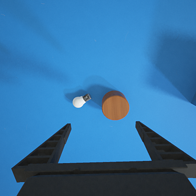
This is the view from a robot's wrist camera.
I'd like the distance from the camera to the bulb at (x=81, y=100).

7.8 inches.

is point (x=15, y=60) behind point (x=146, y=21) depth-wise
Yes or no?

Yes.

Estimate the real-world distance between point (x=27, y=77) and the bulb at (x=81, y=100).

4.0 inches.

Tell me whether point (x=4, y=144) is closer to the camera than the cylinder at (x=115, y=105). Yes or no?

No.

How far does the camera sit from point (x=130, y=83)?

7.9 inches.

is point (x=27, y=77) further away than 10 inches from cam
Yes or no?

No.

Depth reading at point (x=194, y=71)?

7.4 inches.

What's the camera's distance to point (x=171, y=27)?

6.6 inches.

